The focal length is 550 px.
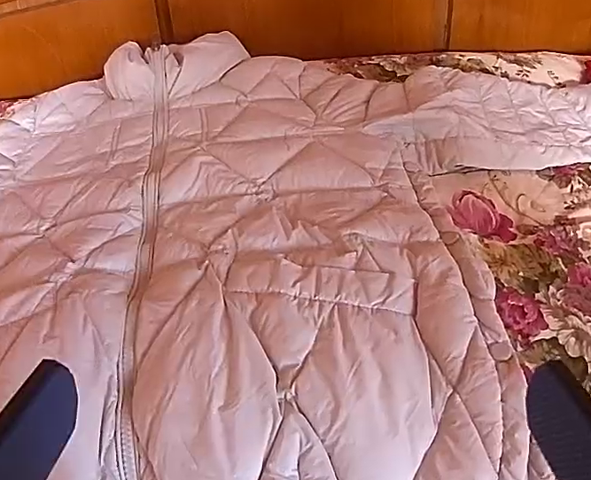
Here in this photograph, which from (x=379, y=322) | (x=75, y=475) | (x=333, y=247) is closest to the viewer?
(x=75, y=475)

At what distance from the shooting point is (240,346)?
32.1cm

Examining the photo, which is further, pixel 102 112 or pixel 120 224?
pixel 102 112

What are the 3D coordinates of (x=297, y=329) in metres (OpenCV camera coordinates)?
(0.001, 0.054, 0.327)

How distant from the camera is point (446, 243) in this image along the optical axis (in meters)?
0.393

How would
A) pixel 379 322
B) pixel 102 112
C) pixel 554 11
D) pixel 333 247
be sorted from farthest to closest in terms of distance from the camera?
pixel 554 11, pixel 102 112, pixel 333 247, pixel 379 322

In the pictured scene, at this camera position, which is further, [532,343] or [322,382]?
[532,343]

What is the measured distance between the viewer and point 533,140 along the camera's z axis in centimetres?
52.8

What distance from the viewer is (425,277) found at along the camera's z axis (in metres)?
0.359

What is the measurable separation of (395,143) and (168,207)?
0.717ft

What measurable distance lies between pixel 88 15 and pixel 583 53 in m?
0.762

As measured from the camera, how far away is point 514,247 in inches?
17.44

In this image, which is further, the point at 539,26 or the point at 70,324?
the point at 539,26

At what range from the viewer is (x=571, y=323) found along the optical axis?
368 mm

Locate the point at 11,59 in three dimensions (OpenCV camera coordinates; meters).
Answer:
(-0.408, -0.254, 0.676)

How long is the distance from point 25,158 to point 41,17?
0.780 feet

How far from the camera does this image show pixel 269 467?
0.894 ft

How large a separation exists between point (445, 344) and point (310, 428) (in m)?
0.098

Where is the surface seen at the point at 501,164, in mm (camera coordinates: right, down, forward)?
(204, -74, 511)

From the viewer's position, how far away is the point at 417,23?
0.718m

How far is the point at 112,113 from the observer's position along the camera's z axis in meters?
0.586

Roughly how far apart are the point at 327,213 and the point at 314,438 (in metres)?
0.192

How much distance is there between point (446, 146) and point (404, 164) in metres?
0.056
